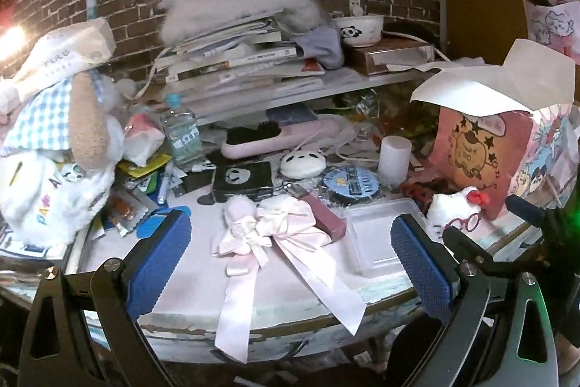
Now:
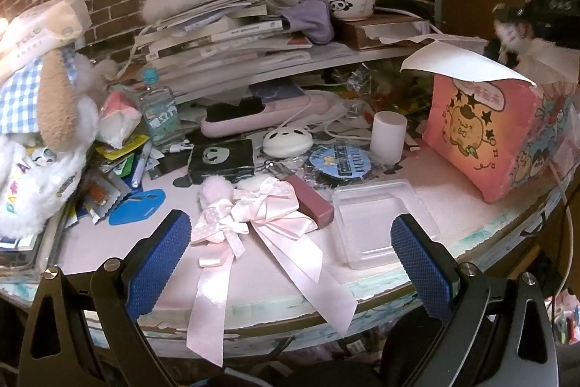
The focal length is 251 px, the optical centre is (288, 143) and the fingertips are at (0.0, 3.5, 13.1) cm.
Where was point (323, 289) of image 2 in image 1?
[336, 293]
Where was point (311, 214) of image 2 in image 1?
[326, 229]
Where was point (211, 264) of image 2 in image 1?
[238, 273]
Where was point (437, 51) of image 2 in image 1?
[442, 82]
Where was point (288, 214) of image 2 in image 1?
[306, 229]
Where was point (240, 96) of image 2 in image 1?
[258, 121]
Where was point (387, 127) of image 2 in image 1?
[393, 151]
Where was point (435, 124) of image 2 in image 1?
[441, 147]
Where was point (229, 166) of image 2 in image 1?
[250, 186]
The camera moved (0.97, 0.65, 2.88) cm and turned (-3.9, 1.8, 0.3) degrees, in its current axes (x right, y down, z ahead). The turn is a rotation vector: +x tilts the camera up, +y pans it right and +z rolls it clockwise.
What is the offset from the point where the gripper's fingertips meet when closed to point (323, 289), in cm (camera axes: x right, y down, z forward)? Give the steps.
Match in image 1: (336, 293)
Lens distortion: too large to triangulate
Estimated depth ≈ 15.6 cm
Right of the camera ≈ 2.5 cm
Down from the camera ≈ 10.4 cm
From the fingertips = (right, down, depth) - fingertips = (2.5, 10.4, 15.6) - (0.0, 3.5, 13.1) = (2.5, 6.9, 2.5) cm
Between the fingers? no
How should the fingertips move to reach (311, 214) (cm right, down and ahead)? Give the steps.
Match in image 1: (326, 229)
Lens distortion: small
Corrected for the turn = (326, 229) rotated by (3.9, -1.8, -0.3) degrees = (318, 210)
Shift in x = 318 - 311 = 7 px, too small to triangulate
Estimated depth ≈ 20.2 cm
Right of the camera ≈ 1.9 cm
Down from the camera ≈ 5.9 cm
From the fingertips = (right, down, depth) - fingertips = (1.9, 5.9, 20.2) - (0.0, 3.5, 13.1) = (1.9, 2.4, 7.1) cm
Between the fingers? no
